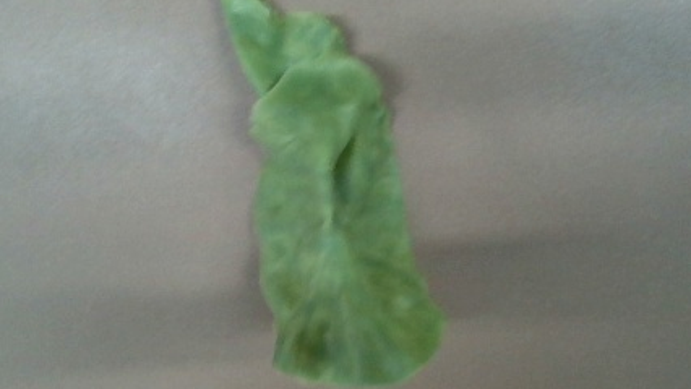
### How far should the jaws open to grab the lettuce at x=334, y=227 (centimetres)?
5.6 centimetres

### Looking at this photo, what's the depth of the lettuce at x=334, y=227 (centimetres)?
23.0 centimetres

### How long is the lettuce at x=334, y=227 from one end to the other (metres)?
0.138 metres

